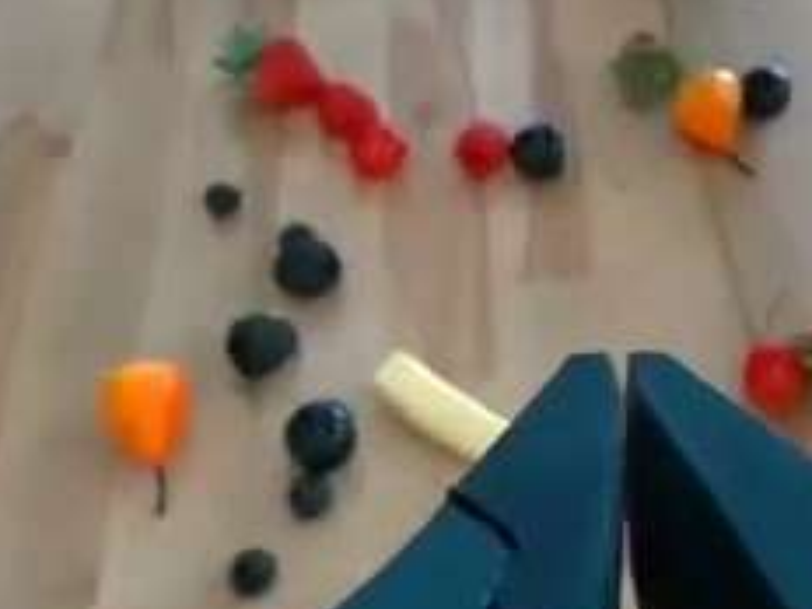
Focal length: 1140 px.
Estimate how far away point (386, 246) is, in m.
0.462
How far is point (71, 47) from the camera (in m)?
0.527
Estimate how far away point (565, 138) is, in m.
0.513
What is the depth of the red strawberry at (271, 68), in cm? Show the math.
True size ~ 4.8 cm
Edge pixels: (234, 31), (306, 103)
Size in the image = sqrt((306 - 234)**2 + (103 - 31)**2) = 102 px
Depth = focal length * true size / size in the image = 1140 * 4.8 / 102 = 53.6 cm
